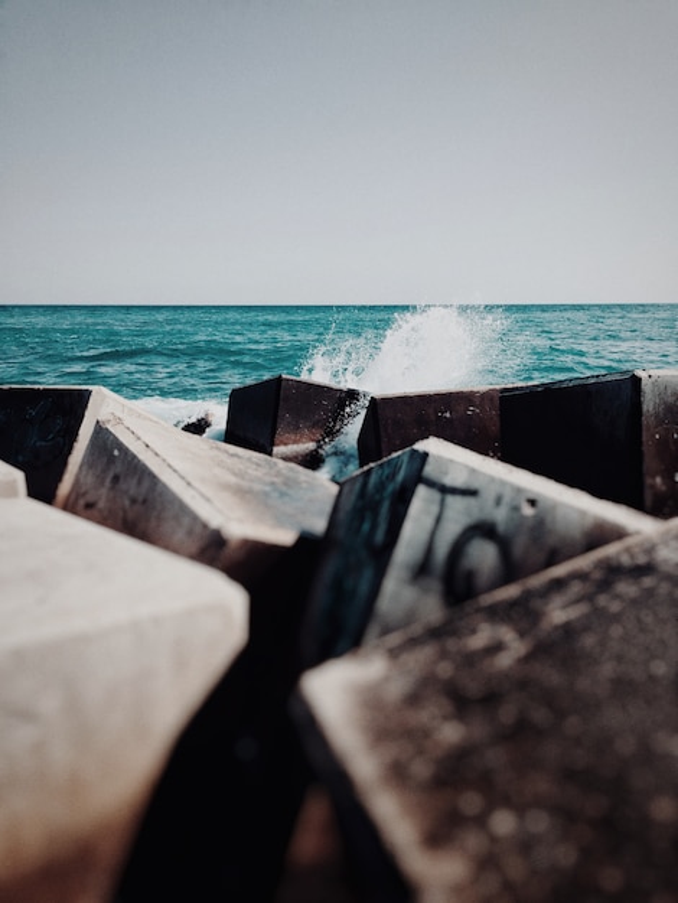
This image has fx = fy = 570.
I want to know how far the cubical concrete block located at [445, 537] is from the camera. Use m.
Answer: Roughly 3.462 meters from the viewpoint.
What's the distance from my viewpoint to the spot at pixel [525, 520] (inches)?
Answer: I'd say 136.5 inches.
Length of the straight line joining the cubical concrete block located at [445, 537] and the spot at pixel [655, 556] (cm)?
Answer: Close to 115.2 centimeters.
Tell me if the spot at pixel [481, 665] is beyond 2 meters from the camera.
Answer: Yes
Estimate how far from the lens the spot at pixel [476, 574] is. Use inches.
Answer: 135.1 inches.
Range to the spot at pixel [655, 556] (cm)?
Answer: That's 316.6 centimeters.
